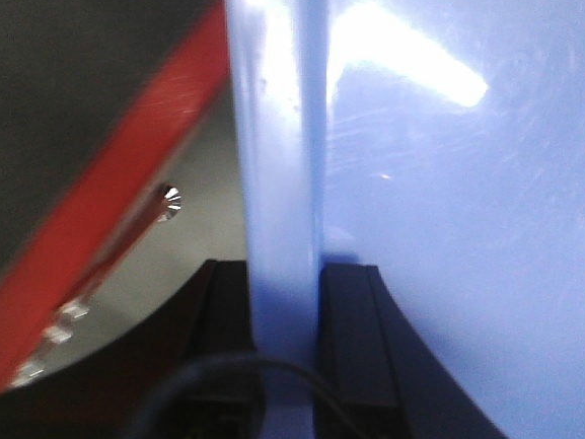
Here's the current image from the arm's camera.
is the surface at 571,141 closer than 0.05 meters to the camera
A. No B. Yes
A

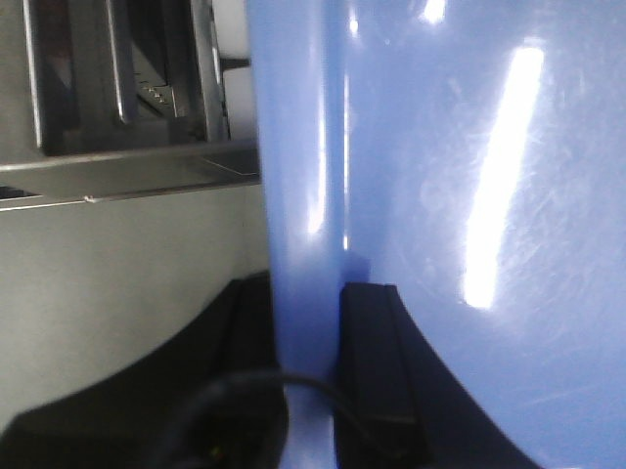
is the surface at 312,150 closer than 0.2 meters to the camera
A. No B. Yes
B

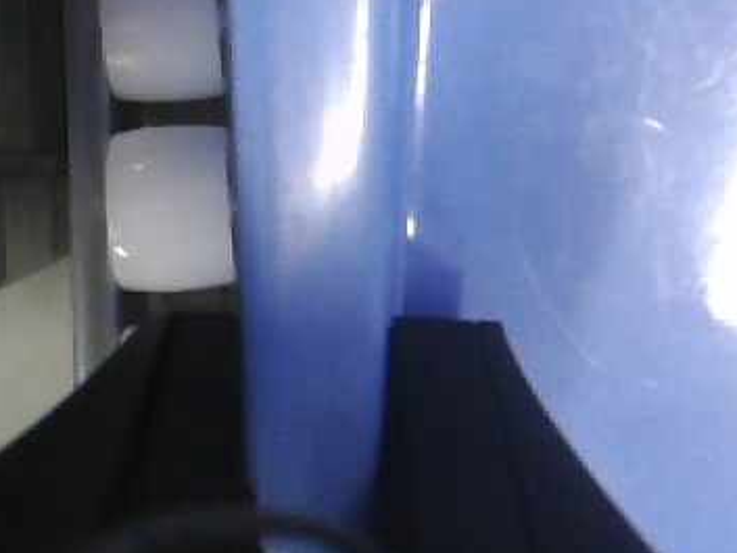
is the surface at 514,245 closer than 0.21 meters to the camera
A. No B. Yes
B

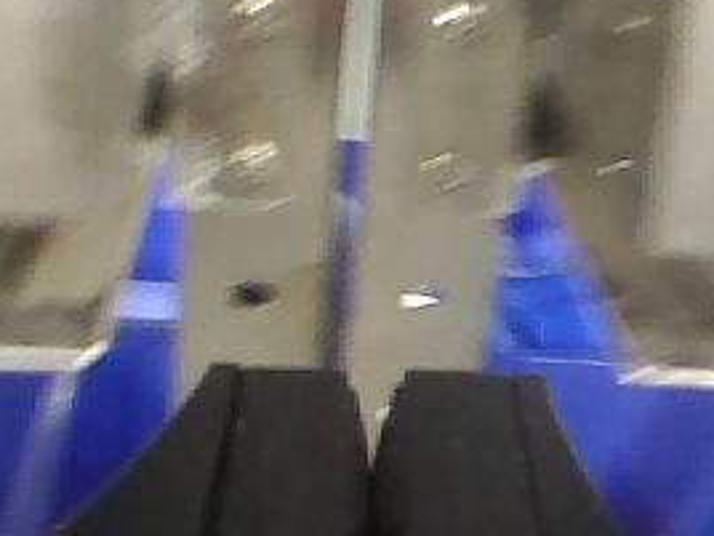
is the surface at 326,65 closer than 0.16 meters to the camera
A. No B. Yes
A

